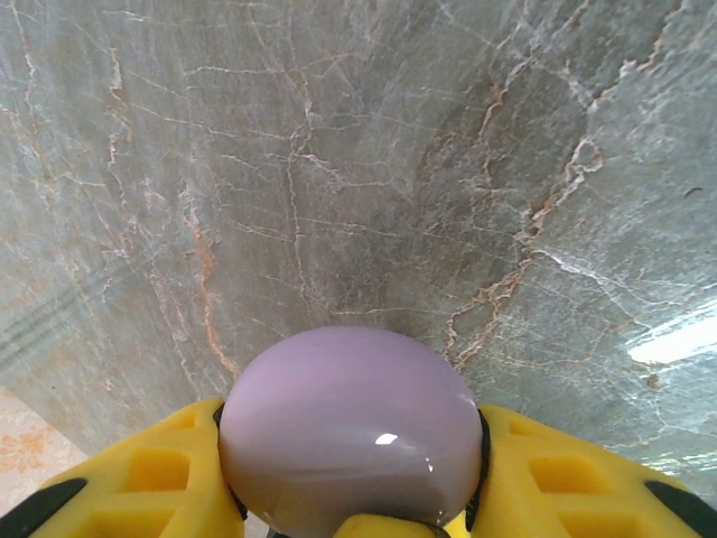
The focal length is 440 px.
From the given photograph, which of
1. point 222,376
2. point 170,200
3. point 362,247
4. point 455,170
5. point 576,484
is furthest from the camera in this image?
point 222,376

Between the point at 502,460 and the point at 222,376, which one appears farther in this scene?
the point at 222,376

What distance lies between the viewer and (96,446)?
0.471m

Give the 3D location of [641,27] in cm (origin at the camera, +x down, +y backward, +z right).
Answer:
(-3.8, -7.0, 4.5)

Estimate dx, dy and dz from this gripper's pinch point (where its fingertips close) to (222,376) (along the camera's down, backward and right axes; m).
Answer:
(0.020, -0.124, -0.070)

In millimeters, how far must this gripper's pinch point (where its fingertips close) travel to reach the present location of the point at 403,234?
50

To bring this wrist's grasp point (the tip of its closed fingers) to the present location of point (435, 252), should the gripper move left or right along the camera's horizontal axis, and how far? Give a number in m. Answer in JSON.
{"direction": "right", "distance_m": 0.018}

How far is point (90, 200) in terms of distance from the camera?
0.181 metres

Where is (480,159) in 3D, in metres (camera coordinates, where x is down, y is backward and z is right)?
(-0.023, -0.095, 0.025)

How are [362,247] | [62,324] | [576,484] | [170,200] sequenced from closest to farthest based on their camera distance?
1. [576,484]
2. [362,247]
3. [170,200]
4. [62,324]

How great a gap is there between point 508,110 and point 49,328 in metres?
0.344

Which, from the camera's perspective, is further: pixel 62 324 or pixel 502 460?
pixel 62 324

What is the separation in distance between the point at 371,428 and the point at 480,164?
60 millimetres

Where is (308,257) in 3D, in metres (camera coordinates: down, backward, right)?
(-0.003, -0.138, -0.017)

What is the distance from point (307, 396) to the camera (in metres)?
0.071

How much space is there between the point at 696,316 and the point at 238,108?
12.0 cm

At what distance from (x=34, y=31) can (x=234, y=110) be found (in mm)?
79

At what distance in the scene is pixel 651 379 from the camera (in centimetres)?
10.6

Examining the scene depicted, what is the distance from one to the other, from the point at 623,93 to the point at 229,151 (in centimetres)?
10.0

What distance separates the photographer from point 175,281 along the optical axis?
0.186m

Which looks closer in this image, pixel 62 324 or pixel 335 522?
pixel 335 522

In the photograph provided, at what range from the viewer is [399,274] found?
12.4 cm

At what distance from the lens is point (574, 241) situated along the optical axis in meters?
0.095

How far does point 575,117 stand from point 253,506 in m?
0.088

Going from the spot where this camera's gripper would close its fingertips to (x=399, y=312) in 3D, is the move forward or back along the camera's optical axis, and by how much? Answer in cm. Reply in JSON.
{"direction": "forward", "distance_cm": 4.0}

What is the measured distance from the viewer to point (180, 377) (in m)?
0.243

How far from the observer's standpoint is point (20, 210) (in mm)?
219
